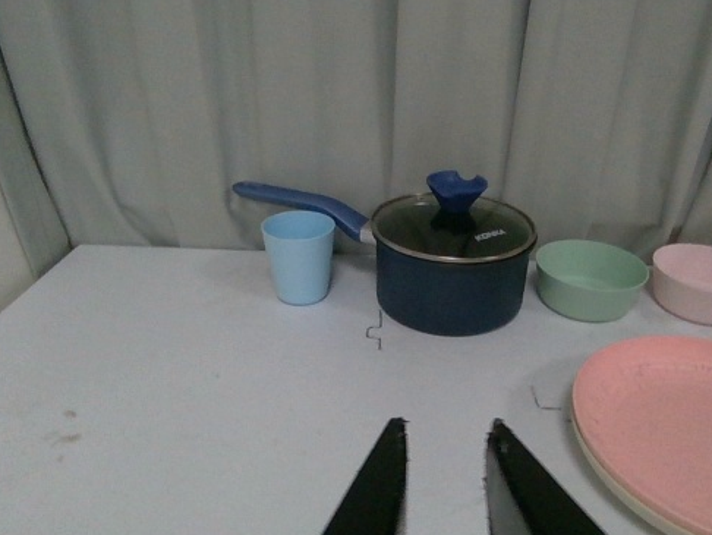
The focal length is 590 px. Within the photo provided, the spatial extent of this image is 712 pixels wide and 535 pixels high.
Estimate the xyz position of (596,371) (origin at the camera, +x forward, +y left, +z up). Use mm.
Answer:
(485, -206, -89)

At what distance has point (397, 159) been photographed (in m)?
0.656

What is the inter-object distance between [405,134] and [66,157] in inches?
15.34

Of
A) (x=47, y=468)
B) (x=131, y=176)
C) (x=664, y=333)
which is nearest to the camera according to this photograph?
(x=47, y=468)

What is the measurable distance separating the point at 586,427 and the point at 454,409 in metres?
0.107

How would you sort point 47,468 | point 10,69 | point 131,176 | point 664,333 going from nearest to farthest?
point 47,468, point 664,333, point 10,69, point 131,176

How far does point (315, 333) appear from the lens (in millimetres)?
590

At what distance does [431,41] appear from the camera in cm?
58.4

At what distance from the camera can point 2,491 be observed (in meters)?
0.418

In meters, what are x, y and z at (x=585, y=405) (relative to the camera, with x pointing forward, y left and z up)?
(0.453, -0.183, -0.110)

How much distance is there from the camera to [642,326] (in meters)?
0.596

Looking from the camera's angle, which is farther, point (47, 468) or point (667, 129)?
point (667, 129)

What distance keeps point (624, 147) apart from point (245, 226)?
44.8 cm

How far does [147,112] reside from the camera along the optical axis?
0.658 meters

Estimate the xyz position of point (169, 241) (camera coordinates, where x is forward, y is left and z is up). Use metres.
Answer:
(0.753, 0.235, 0.033)

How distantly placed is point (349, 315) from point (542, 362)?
0.663 feet

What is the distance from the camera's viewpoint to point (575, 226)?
0.679 metres

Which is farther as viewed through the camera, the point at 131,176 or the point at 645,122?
the point at 131,176

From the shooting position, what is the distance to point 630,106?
1.995ft

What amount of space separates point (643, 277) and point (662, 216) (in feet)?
0.367

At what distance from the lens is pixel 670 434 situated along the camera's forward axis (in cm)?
44.3

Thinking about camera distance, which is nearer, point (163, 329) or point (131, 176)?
point (163, 329)

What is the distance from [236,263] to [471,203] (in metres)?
0.307
